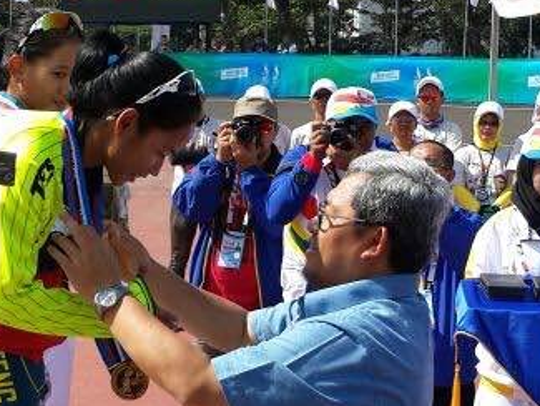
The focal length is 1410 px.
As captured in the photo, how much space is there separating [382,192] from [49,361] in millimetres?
3610

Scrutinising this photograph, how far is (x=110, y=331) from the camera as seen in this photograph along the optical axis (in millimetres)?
2873

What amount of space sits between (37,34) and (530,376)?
1.97 meters

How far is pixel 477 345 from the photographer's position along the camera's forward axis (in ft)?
17.7

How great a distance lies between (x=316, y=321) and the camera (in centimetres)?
269

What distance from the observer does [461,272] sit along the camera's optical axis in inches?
234

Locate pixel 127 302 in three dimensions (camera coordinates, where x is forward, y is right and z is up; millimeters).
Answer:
(2751, -280, -194)

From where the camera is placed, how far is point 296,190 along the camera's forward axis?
616 cm

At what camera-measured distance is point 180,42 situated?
48344mm

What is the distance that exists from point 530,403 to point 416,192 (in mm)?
2340

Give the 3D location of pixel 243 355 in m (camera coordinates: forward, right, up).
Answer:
(2.65, -0.05, -0.29)

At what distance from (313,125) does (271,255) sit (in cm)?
63

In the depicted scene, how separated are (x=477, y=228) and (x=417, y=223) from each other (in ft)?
10.4

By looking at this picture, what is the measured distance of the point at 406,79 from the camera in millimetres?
39269

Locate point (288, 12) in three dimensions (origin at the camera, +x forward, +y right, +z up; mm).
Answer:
(53095, 628, 7026)

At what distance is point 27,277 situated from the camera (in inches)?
117

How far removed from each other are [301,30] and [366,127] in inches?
1881

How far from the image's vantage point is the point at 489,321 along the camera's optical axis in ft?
15.6
